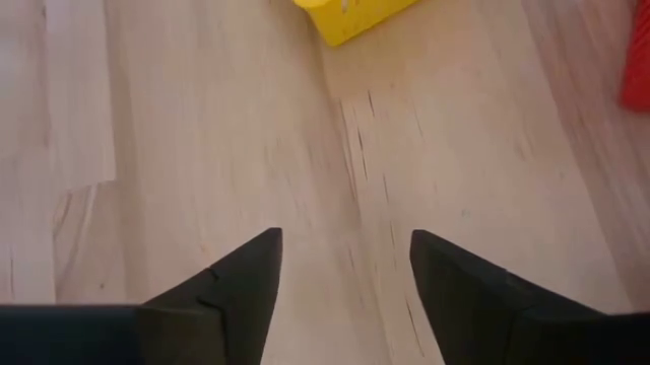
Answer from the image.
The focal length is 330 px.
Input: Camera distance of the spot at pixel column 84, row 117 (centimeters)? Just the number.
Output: 21.4
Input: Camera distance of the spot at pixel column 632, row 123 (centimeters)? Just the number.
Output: 16.1
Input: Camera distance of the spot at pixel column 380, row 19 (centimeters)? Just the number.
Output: 18.5
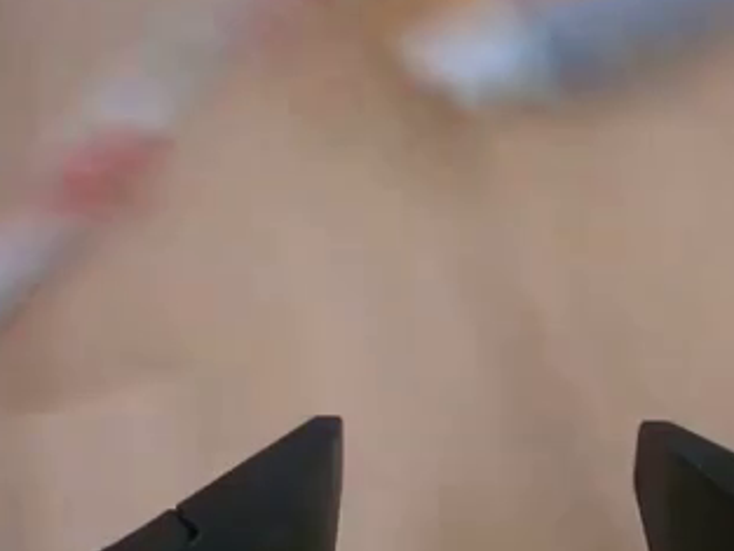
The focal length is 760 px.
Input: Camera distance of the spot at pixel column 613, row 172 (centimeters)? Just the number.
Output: 18.5
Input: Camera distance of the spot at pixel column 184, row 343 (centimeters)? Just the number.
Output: 19.9
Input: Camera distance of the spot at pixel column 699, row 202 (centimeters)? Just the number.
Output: 17.8
